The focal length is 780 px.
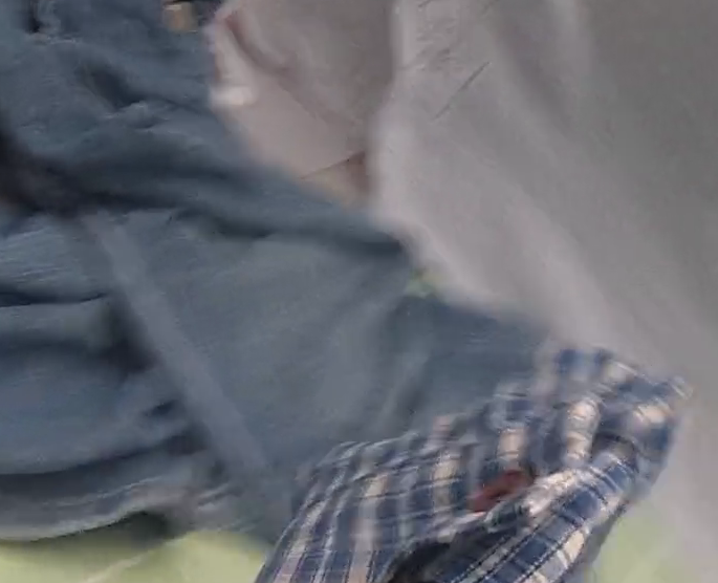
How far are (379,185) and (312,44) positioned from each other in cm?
15.3

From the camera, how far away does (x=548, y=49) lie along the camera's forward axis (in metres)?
0.535

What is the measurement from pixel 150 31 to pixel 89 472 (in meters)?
0.304

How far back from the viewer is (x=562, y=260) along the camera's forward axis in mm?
545

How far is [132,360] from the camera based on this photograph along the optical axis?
0.306m

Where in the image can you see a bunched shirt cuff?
(507, 495)

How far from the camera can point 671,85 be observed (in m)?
0.483

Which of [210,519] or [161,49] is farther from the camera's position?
[161,49]

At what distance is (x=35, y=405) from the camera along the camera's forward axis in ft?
0.878

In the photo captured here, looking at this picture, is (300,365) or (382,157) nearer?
(300,365)

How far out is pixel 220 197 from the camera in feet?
1.238

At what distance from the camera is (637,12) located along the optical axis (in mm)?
485

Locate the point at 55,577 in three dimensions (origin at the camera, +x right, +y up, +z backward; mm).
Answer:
(-108, -92, -241)

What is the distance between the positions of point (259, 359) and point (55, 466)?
0.368 feet

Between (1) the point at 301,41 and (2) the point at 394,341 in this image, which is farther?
(1) the point at 301,41

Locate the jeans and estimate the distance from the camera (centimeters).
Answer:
[25, 296], 28.8 centimeters

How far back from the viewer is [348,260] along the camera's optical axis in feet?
1.344

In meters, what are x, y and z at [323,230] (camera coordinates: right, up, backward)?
(-0.019, 0.032, -0.408)

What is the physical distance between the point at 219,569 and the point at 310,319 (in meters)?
0.129
